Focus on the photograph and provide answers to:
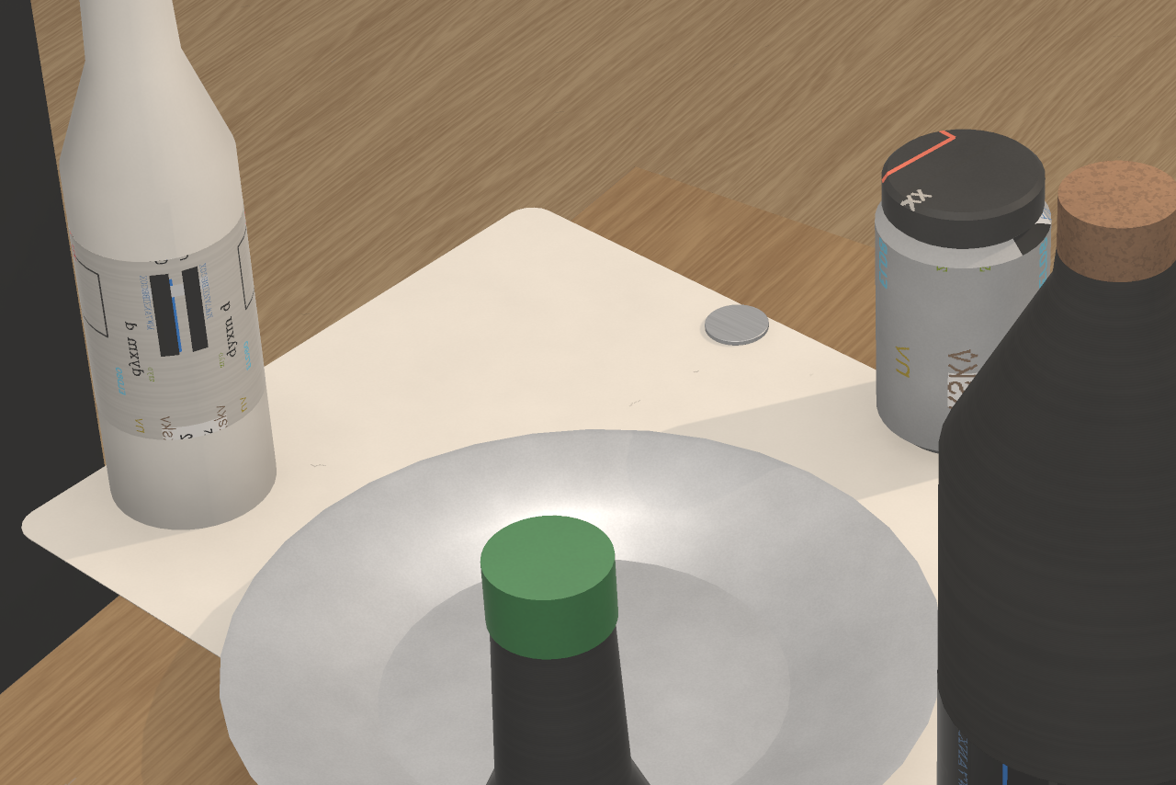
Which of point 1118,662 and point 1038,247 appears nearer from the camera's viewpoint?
point 1118,662

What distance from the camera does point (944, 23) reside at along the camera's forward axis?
9.609ft

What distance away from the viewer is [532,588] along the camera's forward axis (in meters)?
0.843

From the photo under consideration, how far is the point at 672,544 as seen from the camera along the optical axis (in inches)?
52.04

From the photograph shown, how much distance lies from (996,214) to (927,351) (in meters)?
0.060

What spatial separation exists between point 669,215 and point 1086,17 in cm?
148.5

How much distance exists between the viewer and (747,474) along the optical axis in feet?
4.368

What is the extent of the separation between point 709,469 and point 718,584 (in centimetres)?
4.8

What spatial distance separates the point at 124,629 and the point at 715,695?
208mm

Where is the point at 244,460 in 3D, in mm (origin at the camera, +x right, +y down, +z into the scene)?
(-121, 24, 1348)

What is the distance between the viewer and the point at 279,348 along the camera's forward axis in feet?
8.627

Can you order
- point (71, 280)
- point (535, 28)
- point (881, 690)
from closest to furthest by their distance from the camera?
point (881, 690)
point (71, 280)
point (535, 28)

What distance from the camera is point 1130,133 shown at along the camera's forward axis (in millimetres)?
2792

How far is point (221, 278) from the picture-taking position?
1.302 metres

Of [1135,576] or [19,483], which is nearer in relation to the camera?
[1135,576]

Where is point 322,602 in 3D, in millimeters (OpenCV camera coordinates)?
(-90, 71, 1295)

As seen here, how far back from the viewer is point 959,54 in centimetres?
289.1

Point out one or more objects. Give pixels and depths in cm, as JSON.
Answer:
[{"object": "jar", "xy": [952, 268], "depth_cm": 131.0}, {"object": "plate", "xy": [710, 624], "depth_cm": 129.1}]
